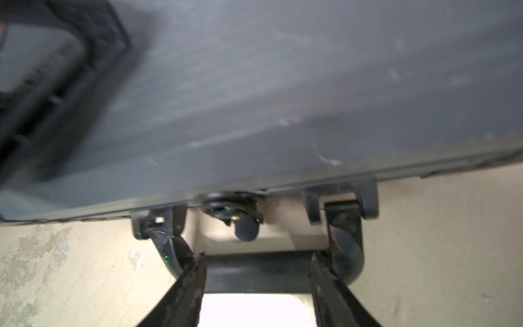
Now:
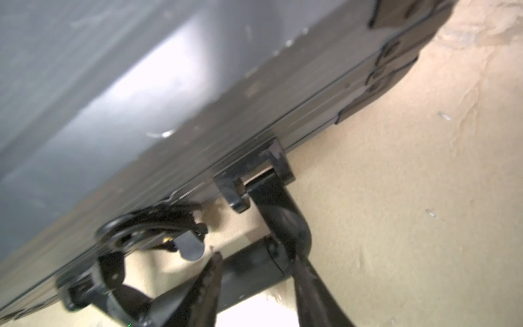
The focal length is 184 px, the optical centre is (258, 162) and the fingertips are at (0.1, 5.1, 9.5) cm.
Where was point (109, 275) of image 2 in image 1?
[176, 224]
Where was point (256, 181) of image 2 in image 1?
[338, 204]
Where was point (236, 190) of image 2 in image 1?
[317, 207]
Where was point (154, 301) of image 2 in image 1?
[196, 258]
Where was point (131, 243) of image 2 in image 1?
[220, 214]
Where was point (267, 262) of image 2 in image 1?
[304, 273]
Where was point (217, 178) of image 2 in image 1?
[308, 189]
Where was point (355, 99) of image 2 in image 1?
[458, 167]
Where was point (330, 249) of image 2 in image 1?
[369, 285]
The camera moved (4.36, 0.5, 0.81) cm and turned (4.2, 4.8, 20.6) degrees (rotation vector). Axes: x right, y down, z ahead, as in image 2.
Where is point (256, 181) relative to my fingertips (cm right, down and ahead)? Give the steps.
Match in image 1: (338, 204)
Lens distortion: small
Corrected for the turn = (338, 204) rotated by (-4.2, -4.8, -20.6) degrees = (333, 189)
Parallax in x = 333 - 256 = 77 px
Pixels from centre = 333 - 258 = 75 px
Depth = (focal length · move right - pixels from centre · move ahead) / parallax = (184 · 4.36 - 75 · 0.81) / 77 = (802.24 - 60.75) / 77 = 741.49 / 77 = 9.6 cm
Right of the camera = (x - centre x) · depth / focal length = (256 - 258) · 9.6 / 184 = -0.1 cm
Down from the camera = (y - centre y) · depth / focal length = (181 - 162) · 9.6 / 184 = 1.0 cm
Offset = (right, down, depth) - fingertips = (-0.1, 1.0, 9.6) - (0.1, 5.1, 9.5) = (-0.2, -4.1, 0.1) cm
Would closing now pinch that exact spot? no
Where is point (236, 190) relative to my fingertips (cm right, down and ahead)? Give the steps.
Match in image 1: (317, 207)
Lens distortion: small
Corrected for the turn = (317, 207) rotated by (-4.2, -4.8, -20.6) degrees = (316, 199)
Parallax in x = 316 - 236 = 80 px
Pixels from centre = 316 - 258 = 58 px
Depth = (focal length · move right - pixels from centre · move ahead) / parallax = (184 · 4.36 - 58 · 0.81) / 80 = (802.24 - 46.98) / 80 = 755.26 / 80 = 9.4 cm
Right of the camera = (x - centre x) · depth / focal length = (236 - 258) · 9.4 / 184 = -1.1 cm
Down from the camera = (y - centre y) · depth / focal length = (190 - 162) · 9.4 / 184 = 1.4 cm
Offset = (right, down, depth) - fingertips = (-1.1, 1.4, 9.4) - (0.1, 5.1, 9.5) = (-1.2, -3.7, -0.1) cm
Would closing now pinch that exact spot? no
